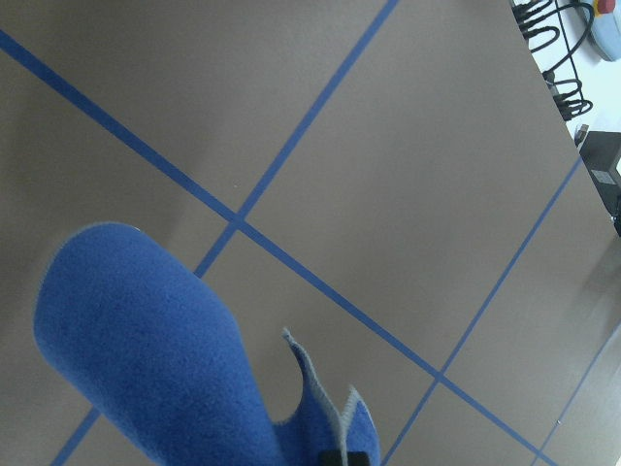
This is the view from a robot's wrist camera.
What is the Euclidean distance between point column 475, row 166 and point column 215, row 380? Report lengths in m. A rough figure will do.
~0.48 m
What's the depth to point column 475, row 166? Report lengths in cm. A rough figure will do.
~57 cm
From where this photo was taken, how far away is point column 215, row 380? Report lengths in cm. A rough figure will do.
~19 cm
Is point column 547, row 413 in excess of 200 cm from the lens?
no
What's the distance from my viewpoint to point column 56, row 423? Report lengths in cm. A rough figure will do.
~38 cm
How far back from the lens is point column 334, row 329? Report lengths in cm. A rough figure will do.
~52 cm
